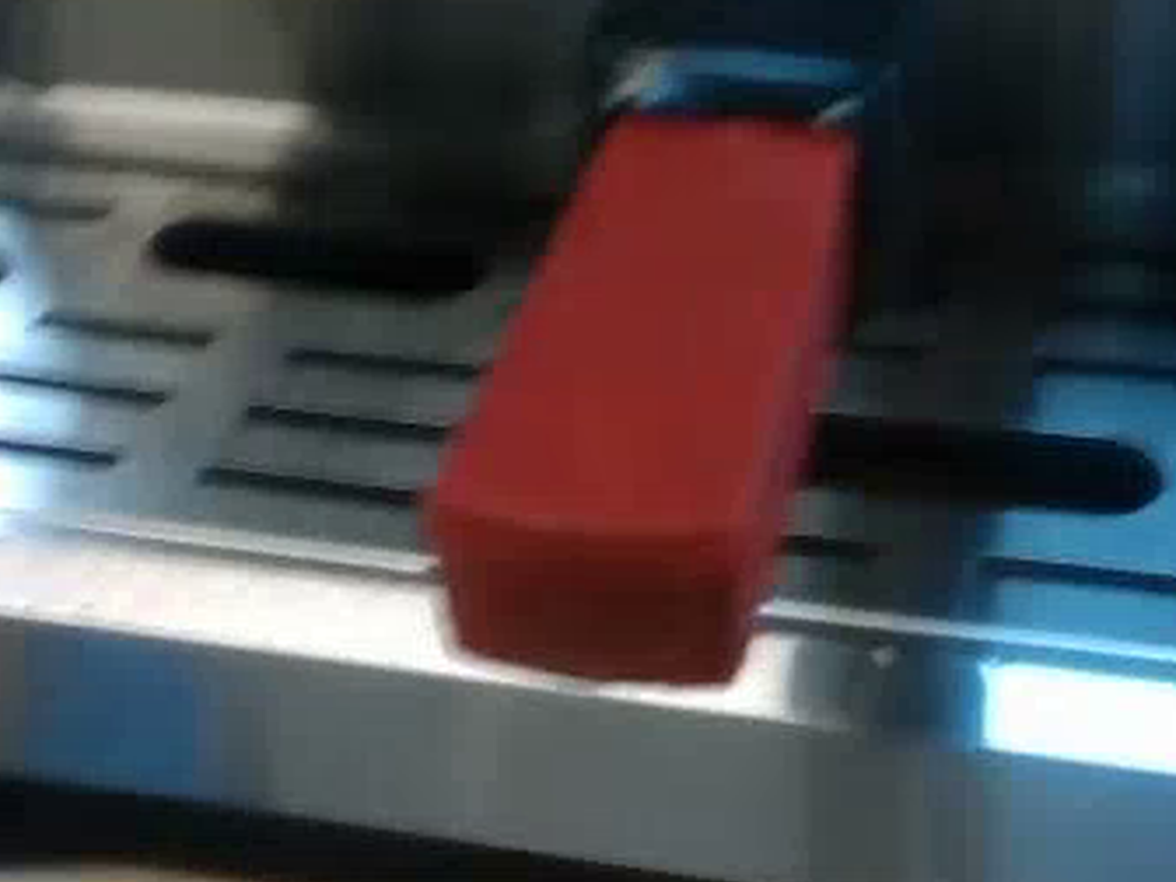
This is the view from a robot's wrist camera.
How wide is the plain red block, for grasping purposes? 22 millimetres
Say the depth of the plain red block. 137 millimetres
